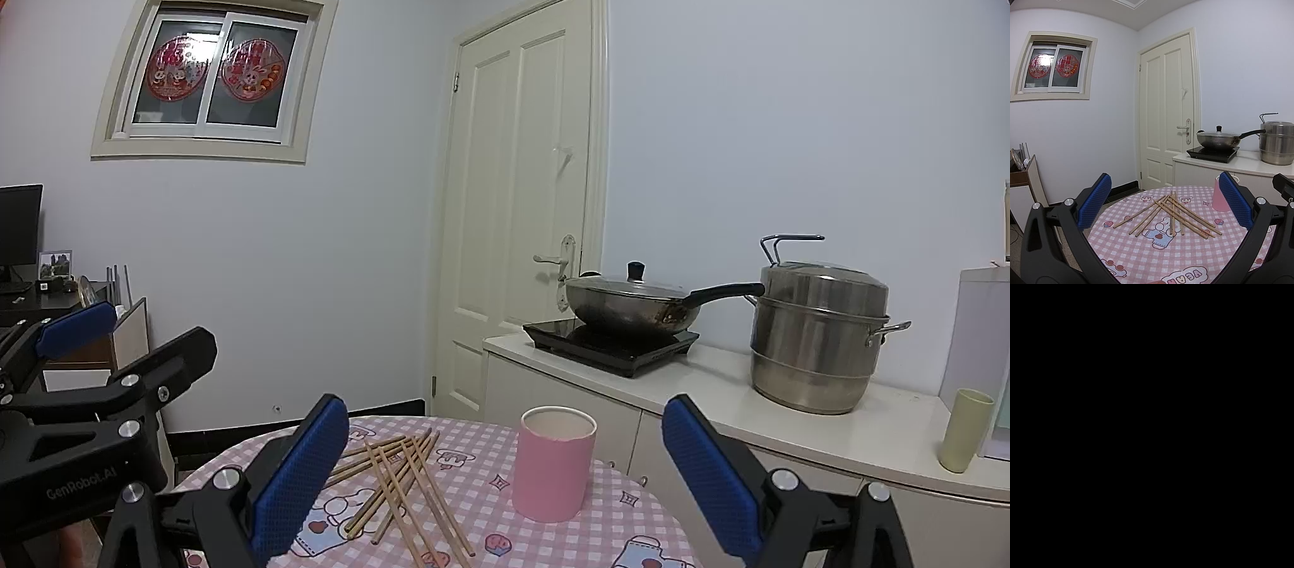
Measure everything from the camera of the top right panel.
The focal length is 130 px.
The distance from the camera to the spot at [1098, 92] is 1.5 m.
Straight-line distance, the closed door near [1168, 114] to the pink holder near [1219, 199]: 1.2 m.
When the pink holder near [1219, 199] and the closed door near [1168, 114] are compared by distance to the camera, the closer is the pink holder.
